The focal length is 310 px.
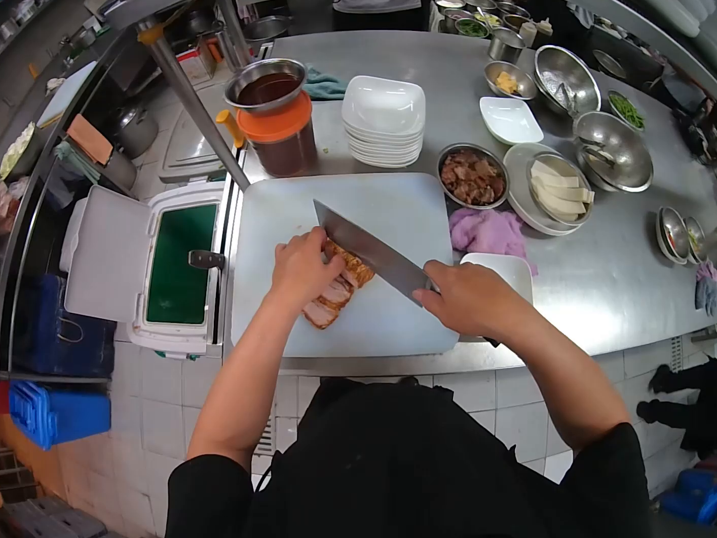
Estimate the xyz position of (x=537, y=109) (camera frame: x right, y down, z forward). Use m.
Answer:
(0.532, -0.474, 0.722)

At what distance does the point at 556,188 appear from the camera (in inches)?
21.24

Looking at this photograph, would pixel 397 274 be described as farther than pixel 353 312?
No

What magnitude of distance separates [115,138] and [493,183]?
2408 mm

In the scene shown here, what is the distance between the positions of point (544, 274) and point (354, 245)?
15.90 inches

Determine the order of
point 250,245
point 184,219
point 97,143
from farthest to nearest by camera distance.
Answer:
point 97,143 → point 184,219 → point 250,245

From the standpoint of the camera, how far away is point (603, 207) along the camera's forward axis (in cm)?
57.6

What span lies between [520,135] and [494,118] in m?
0.074

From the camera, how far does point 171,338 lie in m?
0.707

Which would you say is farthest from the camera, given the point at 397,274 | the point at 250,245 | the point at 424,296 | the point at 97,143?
the point at 97,143

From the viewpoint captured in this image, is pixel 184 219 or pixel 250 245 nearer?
pixel 250 245

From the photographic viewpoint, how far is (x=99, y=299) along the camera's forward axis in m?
0.658

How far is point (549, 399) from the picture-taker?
10.82 inches

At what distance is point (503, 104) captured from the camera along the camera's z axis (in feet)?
2.115

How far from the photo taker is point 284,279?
42.0cm

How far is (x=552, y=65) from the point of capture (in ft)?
2.066

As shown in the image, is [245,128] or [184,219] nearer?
[245,128]

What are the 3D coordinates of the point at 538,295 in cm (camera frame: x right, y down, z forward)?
(37.1, 5.1, 56.1)

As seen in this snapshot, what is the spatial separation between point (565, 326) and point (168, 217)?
3.608 feet

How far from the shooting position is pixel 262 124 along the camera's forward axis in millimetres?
517

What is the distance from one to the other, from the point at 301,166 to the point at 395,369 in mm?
449

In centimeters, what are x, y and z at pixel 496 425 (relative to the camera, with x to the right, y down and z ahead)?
(68.0, 74.8, 126.7)

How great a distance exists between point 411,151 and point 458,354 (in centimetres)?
38.5
